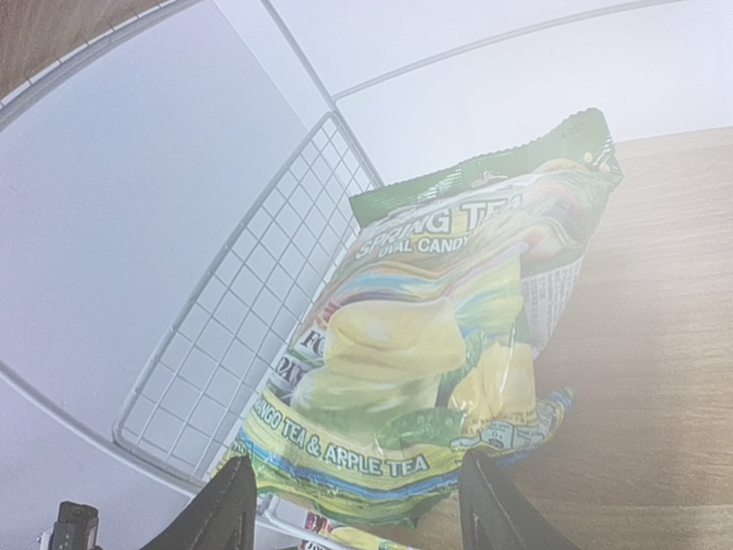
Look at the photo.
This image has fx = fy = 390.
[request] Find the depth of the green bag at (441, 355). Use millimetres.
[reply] about 94 mm
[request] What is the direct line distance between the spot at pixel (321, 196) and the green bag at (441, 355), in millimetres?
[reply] about 122 mm
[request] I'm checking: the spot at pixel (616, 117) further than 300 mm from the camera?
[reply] yes
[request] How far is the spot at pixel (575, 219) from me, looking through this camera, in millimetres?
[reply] about 99 mm
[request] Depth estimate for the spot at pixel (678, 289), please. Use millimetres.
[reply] about 103 mm
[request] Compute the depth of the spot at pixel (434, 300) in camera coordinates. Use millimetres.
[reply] about 107 mm
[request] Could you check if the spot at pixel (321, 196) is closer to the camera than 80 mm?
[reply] no
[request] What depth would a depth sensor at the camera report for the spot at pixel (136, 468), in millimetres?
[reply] about 105 mm
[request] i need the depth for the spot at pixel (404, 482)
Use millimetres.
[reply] about 91 mm
